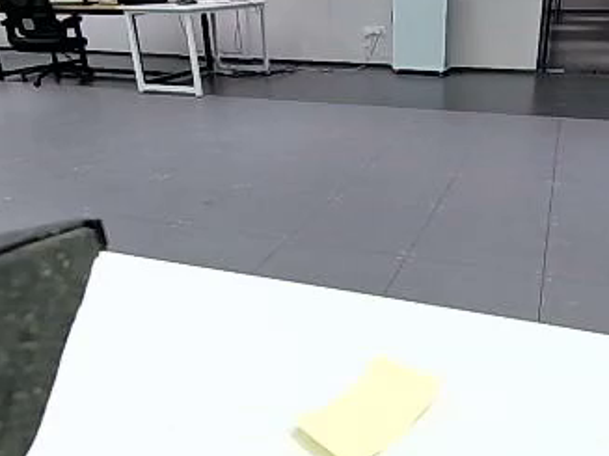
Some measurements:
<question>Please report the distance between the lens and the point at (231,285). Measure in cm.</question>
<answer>About 56.6 cm.</answer>
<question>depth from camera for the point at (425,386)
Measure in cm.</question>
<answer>Depth: 40.6 cm.</answer>
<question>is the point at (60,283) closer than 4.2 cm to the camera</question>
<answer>nope</answer>
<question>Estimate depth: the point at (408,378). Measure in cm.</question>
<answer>About 41.5 cm from the camera.</answer>
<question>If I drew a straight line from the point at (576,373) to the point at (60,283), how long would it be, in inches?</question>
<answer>Roughly 15.8 in in a straight line.</answer>
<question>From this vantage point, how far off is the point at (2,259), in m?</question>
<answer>Roughly 0.082 m.</answer>
